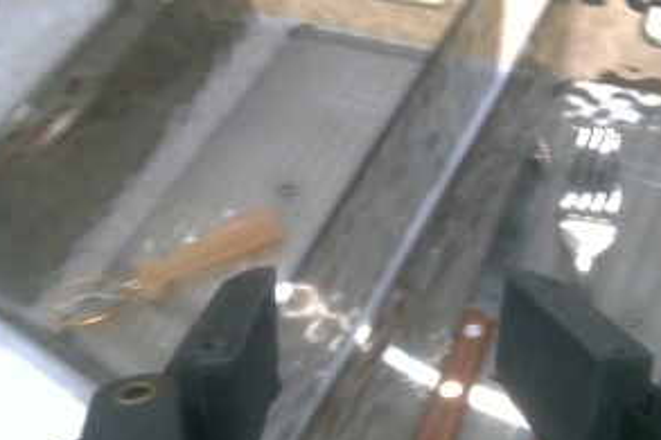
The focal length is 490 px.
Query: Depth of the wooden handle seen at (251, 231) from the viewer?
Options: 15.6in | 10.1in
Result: 10.1in
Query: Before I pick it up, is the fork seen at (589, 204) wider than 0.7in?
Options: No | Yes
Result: Yes
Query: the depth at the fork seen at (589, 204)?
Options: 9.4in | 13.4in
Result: 9.4in
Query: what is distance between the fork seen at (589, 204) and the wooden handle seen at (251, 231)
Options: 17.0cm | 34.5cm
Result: 17.0cm
